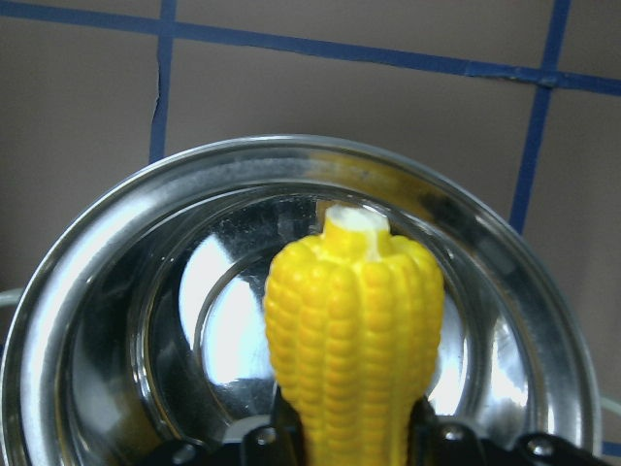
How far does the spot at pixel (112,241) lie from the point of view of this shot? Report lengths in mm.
Roughly 171 mm

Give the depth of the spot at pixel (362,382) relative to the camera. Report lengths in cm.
Roughly 11.6 cm

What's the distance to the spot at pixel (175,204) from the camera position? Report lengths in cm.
Roughly 17.1 cm

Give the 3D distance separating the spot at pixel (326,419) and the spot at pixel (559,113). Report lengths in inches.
Roughly 10.0 in

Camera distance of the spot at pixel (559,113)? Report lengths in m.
Roughly 0.282 m

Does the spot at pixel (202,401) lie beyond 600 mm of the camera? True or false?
False

